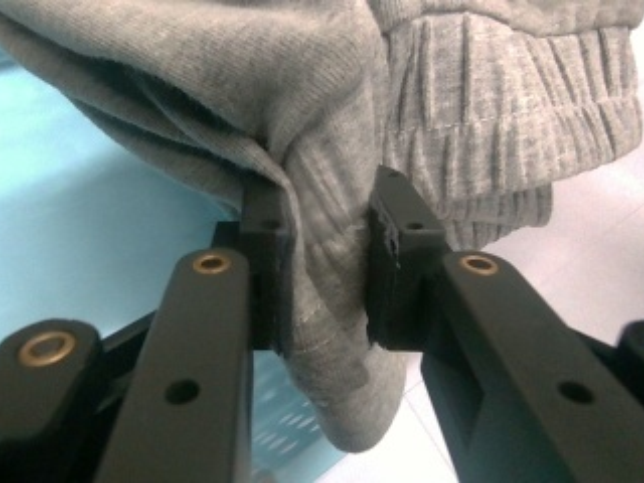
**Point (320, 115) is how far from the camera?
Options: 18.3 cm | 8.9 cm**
8.9 cm

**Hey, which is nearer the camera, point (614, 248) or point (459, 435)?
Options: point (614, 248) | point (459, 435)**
point (459, 435)

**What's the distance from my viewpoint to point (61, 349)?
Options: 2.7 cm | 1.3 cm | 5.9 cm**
5.9 cm

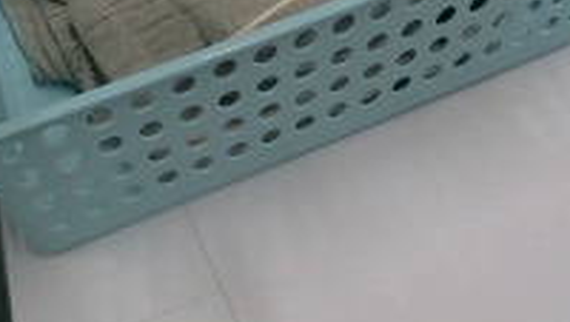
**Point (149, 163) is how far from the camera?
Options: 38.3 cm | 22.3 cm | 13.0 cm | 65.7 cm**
22.3 cm

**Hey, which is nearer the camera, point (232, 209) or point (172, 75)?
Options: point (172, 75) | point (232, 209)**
point (172, 75)

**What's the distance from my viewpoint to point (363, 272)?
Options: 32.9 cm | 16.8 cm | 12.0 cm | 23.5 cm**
23.5 cm

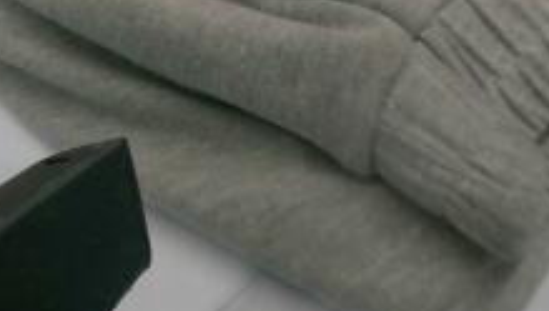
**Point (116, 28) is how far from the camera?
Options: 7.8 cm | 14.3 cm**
14.3 cm

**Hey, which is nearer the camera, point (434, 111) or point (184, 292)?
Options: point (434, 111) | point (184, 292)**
point (434, 111)

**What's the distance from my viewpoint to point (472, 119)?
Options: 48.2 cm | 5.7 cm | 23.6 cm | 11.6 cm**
11.6 cm

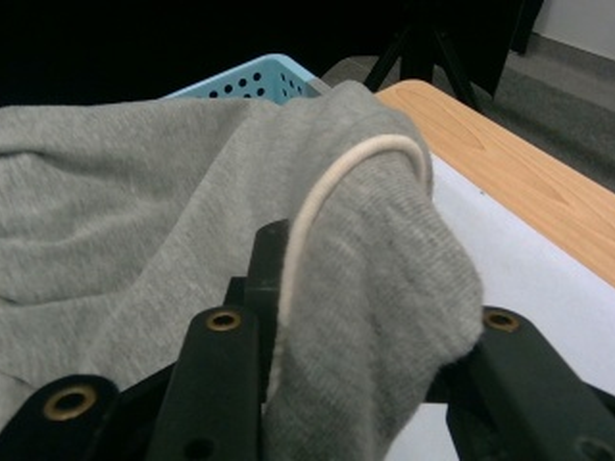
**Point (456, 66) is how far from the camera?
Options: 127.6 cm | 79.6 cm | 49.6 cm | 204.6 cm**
127.6 cm

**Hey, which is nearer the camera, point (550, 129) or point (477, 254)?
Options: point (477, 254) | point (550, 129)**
point (477, 254)

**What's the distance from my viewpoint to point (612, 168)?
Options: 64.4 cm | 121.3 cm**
121.3 cm

